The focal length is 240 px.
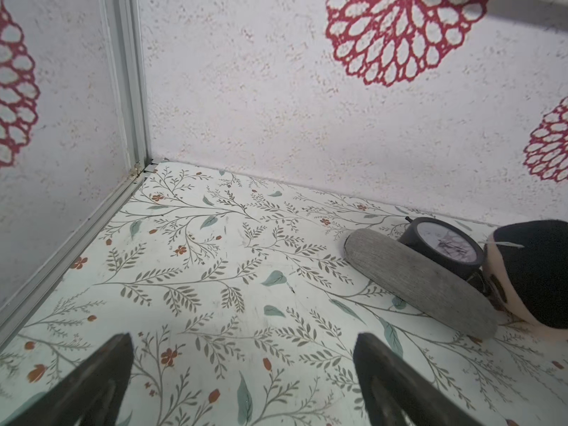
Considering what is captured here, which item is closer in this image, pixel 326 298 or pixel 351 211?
pixel 326 298

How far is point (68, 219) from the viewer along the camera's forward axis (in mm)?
283

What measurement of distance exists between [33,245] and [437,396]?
0.374m

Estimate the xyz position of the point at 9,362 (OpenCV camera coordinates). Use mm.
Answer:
(-215, 111, 157)

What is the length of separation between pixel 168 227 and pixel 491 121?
51.2 cm

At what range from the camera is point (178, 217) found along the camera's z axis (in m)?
0.317

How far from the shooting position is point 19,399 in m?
0.145

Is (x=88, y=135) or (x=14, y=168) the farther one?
(x=88, y=135)

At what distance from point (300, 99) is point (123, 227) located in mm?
337

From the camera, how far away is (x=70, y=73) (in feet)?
0.810

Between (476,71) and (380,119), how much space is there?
129 mm

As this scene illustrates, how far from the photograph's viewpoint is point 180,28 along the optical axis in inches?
14.34

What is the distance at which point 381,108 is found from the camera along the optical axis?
0.422 m

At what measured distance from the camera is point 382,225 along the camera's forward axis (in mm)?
406

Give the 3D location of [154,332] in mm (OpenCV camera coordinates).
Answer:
(-117, 102, 201)

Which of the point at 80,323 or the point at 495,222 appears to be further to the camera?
the point at 495,222

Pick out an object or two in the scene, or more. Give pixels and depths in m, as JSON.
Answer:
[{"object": "small dark clock", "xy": [441, 245], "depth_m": 0.349}]

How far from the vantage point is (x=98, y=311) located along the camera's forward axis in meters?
0.201
